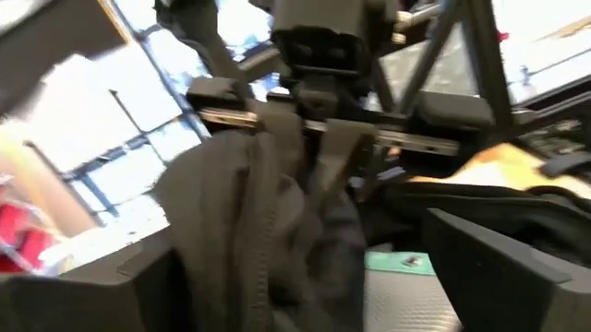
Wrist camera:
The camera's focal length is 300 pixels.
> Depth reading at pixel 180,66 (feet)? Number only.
9.4
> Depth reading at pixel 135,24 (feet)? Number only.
8.9
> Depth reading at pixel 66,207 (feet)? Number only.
10.8
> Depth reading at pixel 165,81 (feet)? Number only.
9.5
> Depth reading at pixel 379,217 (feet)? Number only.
1.2
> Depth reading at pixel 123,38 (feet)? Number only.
8.9
